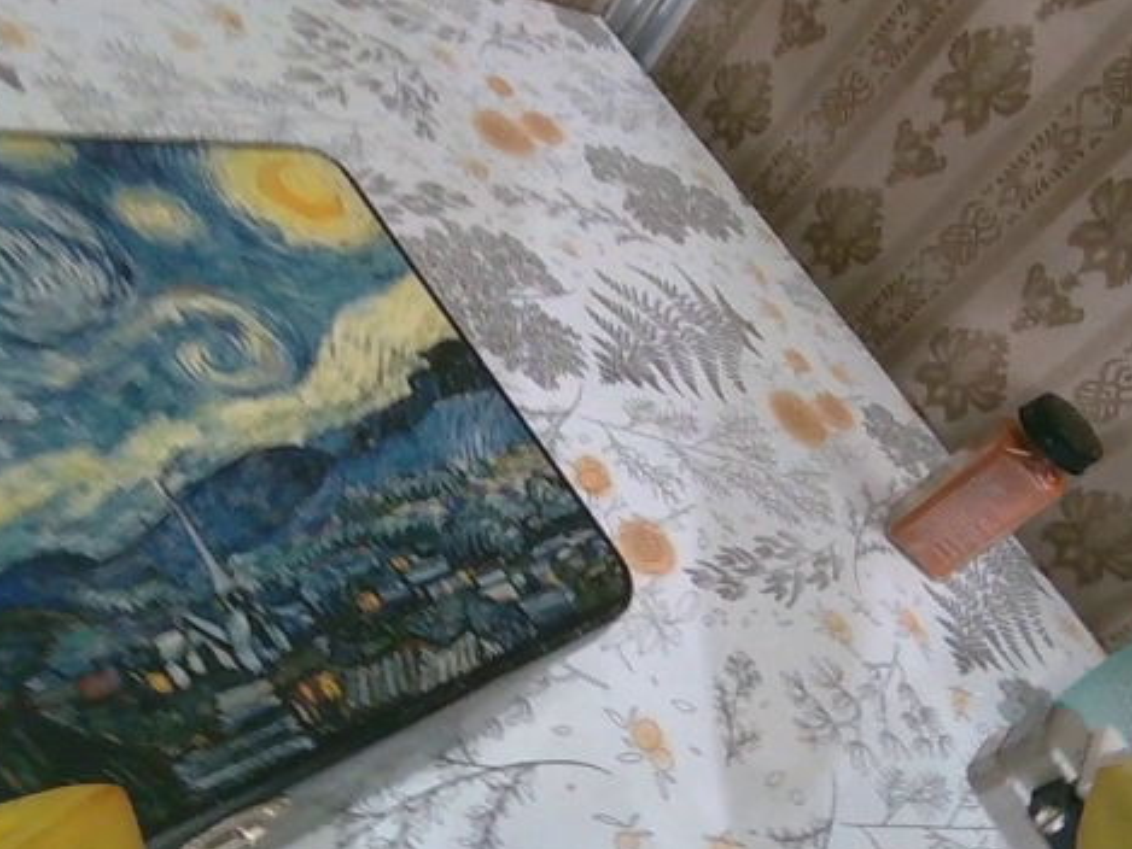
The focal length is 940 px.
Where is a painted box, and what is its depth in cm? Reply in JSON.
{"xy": [124, 454], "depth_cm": 19.5}
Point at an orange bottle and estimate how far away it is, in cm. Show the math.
Position in the image: (993, 490)
Edges: (905, 555), (1085, 418)
Apparent span = √((1085 − 905)² + (555 − 418)²) = 226 px
True span ≈ 11.2 cm
Depth = focal length × true span / apparent span = 940 × 11.2 / 226 = 46.6 cm
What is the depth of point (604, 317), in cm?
49.1
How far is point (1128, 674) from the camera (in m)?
0.420
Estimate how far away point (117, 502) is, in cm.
18.8
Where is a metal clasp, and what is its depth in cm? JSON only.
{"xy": [220, 845], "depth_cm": 17.1}
